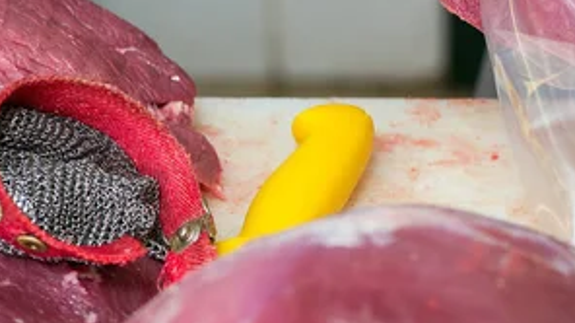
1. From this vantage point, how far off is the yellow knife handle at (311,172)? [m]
I'd estimate 0.965 m.
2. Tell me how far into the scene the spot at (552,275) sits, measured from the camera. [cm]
The spot at (552,275) sits about 61.1 cm away.
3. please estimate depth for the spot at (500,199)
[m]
Around 1.029 m.
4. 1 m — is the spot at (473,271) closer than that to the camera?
Yes
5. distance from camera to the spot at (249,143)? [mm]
That's 1080 mm.
